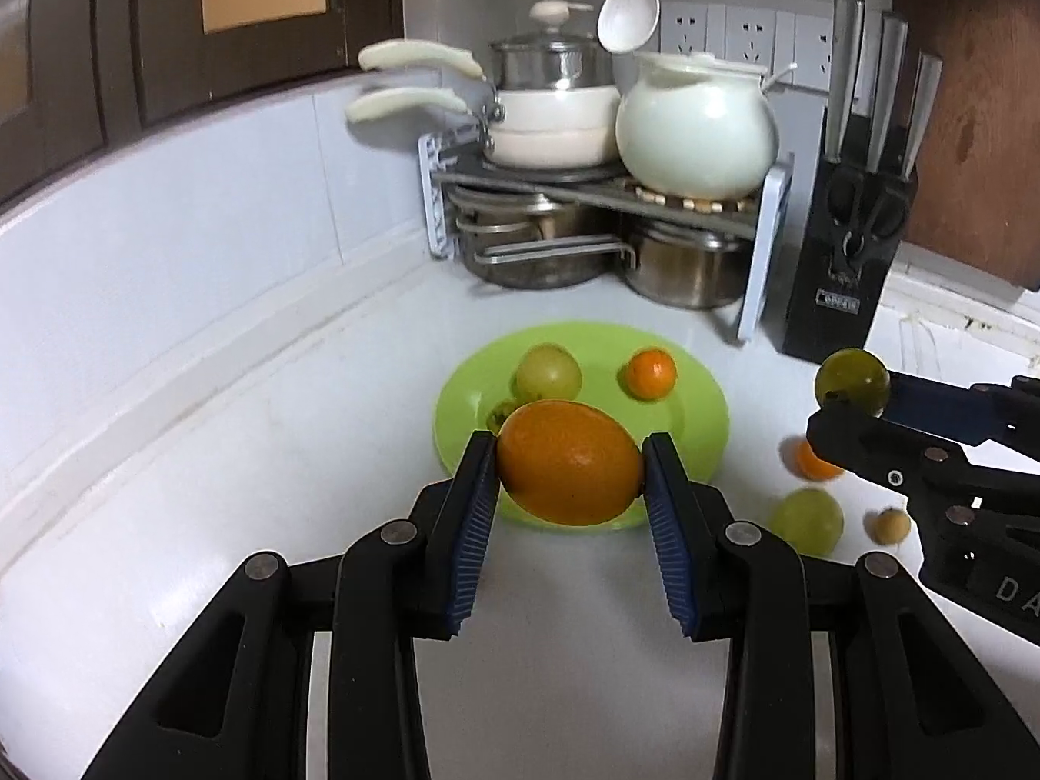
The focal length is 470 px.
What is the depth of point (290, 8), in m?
0.38
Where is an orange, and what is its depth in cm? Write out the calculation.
Position in the image: (568, 463)
Endpoints: (569, 401), (569, 525)
Size in pixels = 525 − 401 = 124 px
Physical size ≈ 3.0 cm
Distance = focal length × physical size / size in pixels = 470 × 3.0 / 124 = 11.4 cm
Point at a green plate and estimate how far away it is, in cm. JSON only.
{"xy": [692, 411], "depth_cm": 35.1}
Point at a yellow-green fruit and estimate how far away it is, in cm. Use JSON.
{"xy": [851, 373], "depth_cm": 13.7}
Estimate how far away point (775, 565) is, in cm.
6.4
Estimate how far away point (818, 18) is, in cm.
39.6
